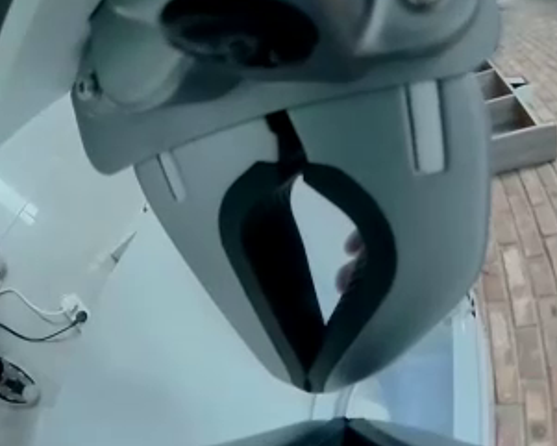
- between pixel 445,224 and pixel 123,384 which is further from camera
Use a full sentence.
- When pixel 445,224 and pixel 123,384 are compared by camera distance, the farther is pixel 123,384.
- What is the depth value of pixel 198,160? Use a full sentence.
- In camera coordinates, pixel 198,160 has a depth of 3.5 inches.
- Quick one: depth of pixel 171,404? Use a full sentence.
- The distance from the camera to pixel 171,404 is 9.8 inches.
